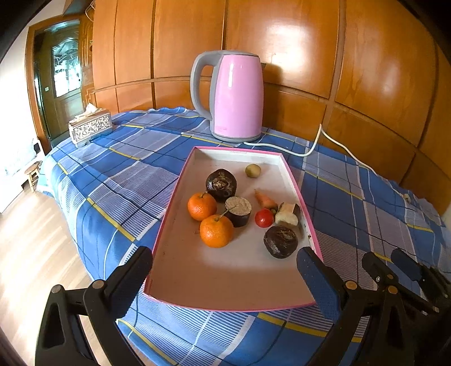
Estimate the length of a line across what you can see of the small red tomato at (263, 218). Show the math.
True size ~ 2.7 cm
Edges: (257, 225), (271, 211)
Size in pixels = sqrt((271 - 257)**2 + (225 - 211)**2) = 20 px
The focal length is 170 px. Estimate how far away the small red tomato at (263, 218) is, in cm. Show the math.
Distance = focal length * true size / size in pixels = 170 * 2.7 / 20 = 23.0 cm
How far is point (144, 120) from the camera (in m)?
0.599
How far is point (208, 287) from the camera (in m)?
0.170
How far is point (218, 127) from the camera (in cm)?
42.7
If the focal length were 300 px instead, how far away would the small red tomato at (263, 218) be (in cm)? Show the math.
Distance = focal length * true size / size in pixels = 300 * 2.7 / 20 = 40.5 cm
